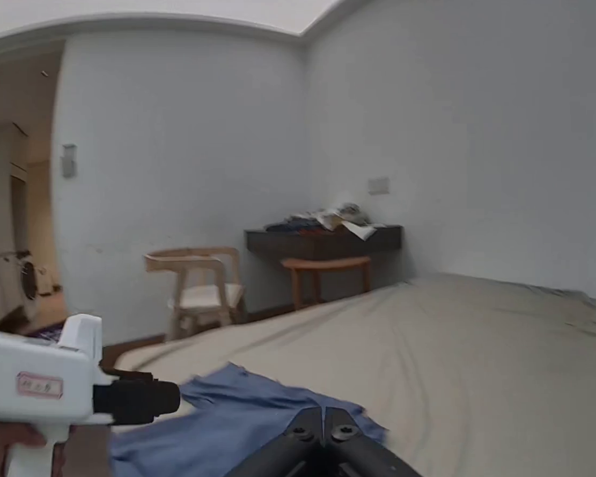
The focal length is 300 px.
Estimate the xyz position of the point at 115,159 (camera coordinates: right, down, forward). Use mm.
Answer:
(-1172, -535, 1722)

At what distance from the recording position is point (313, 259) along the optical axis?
147.9 cm

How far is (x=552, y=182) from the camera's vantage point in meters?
0.973

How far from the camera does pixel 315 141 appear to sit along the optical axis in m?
2.392

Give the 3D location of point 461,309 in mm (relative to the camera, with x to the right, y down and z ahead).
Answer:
(580, 243, 958)

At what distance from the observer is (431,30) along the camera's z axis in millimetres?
1375

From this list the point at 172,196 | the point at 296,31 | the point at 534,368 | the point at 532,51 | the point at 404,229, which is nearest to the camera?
the point at 534,368

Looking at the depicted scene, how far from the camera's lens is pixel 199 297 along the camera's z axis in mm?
1538

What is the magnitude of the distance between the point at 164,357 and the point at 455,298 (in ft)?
3.475

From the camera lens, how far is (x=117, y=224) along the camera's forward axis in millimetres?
1736

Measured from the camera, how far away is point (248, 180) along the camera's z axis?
219.7 cm

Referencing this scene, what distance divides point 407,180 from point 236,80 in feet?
4.832

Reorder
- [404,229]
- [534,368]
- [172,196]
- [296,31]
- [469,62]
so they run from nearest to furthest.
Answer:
1. [534,368]
2. [469,62]
3. [404,229]
4. [172,196]
5. [296,31]

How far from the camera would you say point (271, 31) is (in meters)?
2.176

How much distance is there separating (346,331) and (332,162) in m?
1.604

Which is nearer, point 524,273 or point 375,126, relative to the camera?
point 524,273

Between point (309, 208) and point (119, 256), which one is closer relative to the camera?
point (119, 256)

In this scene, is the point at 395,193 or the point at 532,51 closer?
the point at 532,51

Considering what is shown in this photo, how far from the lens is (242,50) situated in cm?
214.2

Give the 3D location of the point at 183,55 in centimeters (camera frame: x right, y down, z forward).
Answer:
(-85.3, -135.1, 191.3)

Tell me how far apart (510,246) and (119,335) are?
7.517 ft

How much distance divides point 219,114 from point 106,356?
1.801 metres

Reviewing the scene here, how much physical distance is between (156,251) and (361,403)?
1555mm
